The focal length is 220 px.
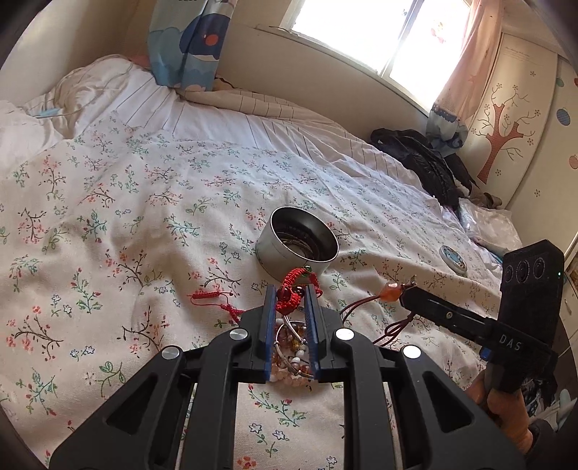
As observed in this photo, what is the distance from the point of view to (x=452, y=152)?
3.765 feet

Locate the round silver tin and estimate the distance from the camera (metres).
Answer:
[297,242], 0.322 metres

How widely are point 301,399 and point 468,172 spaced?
1877 mm

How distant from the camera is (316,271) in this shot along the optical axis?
0.860 feet

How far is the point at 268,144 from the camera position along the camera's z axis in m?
0.614

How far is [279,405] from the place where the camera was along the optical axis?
0.477ft

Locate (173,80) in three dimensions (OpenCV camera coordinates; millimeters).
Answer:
(-437, -600, 623)

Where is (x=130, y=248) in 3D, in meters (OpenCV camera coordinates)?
(-0.181, 0.015, 0.211)

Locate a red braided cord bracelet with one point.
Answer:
[297,285]

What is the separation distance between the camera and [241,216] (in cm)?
31.8

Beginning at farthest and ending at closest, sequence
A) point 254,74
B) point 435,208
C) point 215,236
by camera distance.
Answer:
point 254,74 > point 435,208 > point 215,236

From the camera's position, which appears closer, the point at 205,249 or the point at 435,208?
the point at 205,249

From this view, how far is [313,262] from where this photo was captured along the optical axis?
24.6 centimetres

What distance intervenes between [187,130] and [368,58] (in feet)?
3.958

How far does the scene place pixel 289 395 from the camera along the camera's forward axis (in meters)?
0.158

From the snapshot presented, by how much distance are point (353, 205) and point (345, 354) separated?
43.0 cm

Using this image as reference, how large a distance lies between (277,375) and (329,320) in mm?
115

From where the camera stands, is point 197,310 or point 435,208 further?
point 435,208

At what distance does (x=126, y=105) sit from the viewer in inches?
16.24
